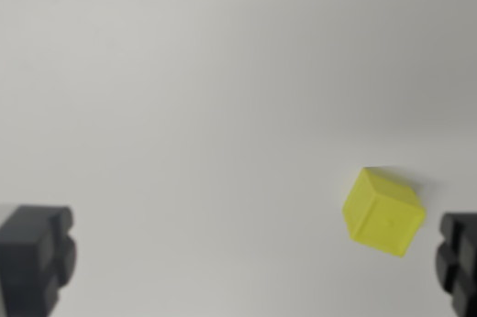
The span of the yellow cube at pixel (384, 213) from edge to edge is 7.1 centimetres.
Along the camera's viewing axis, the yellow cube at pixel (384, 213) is 43.4 centimetres out.
